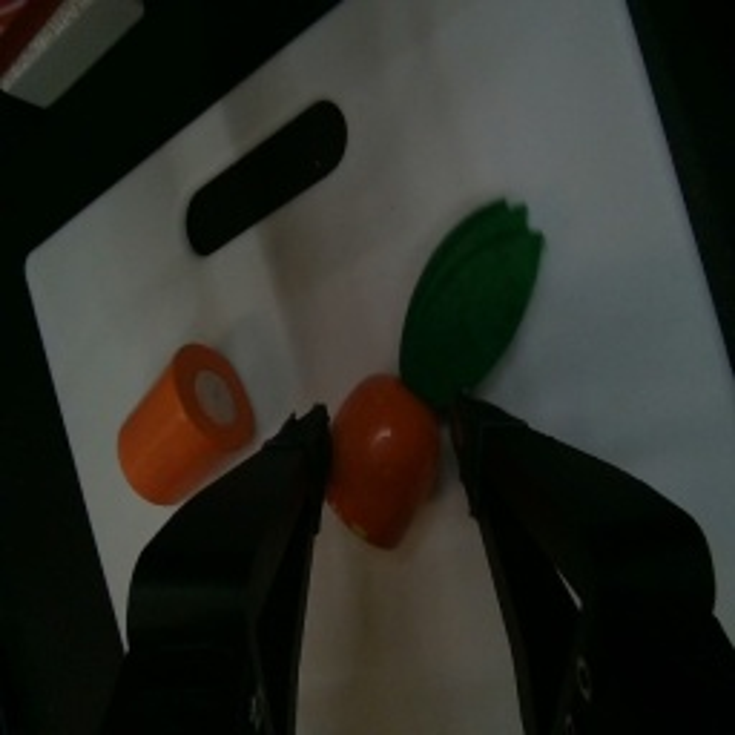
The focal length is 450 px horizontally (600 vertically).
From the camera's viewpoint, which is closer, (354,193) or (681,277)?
(681,277)

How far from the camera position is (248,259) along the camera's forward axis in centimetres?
20.0

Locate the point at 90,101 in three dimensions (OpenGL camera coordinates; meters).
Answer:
(-0.144, 0.104, -0.232)

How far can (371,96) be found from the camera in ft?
0.590

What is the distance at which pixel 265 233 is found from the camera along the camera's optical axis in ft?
0.646

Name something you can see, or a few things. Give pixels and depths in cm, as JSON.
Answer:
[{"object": "white cutting board", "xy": [572, 173], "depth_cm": 15.5}]

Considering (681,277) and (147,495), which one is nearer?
(681,277)

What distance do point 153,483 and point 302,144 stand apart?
12.0 centimetres

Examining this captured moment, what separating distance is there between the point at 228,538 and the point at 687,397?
14.7cm

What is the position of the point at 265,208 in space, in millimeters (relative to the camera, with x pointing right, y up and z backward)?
(-44, 52, -195)

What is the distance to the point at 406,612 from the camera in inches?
7.00

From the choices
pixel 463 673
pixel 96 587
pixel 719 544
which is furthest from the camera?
pixel 96 587

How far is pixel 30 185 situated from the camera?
0.811 feet

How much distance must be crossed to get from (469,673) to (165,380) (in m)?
0.143

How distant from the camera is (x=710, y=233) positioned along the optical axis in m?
0.142

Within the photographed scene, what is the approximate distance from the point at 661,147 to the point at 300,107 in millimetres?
135

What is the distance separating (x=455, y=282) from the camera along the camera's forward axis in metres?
0.155

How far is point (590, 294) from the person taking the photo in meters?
0.155
